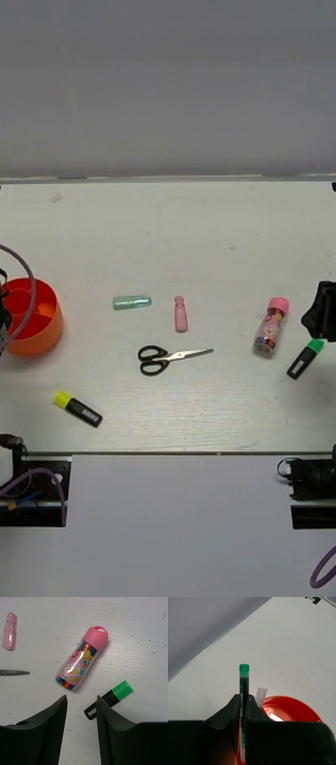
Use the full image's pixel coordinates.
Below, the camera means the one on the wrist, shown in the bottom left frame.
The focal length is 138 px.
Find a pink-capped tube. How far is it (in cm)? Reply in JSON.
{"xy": [80, 665], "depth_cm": 25.0}
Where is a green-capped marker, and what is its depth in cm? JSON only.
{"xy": [113, 696], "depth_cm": 26.1}
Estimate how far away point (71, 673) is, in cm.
25.0
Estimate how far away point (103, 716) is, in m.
0.089
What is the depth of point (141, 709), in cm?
26.4
